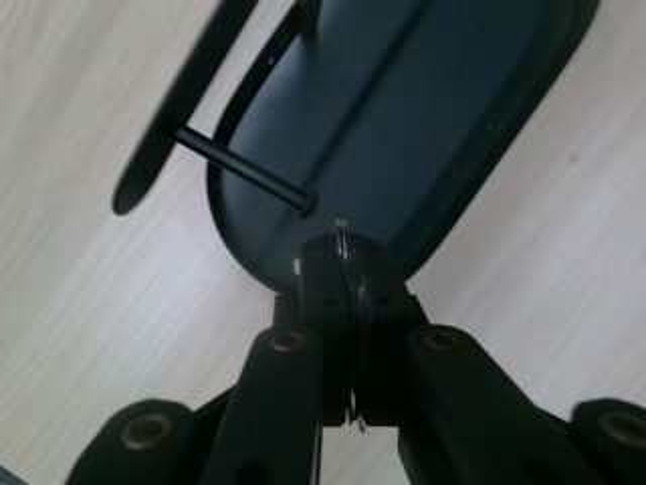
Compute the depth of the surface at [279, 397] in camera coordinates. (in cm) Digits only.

6.0

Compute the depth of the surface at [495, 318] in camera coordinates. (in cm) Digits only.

30.7

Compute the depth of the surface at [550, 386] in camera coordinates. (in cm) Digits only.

31.4

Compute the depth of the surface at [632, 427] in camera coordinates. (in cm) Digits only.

5.7

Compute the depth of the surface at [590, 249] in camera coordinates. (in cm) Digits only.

30.6

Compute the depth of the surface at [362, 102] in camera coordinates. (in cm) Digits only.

28.5

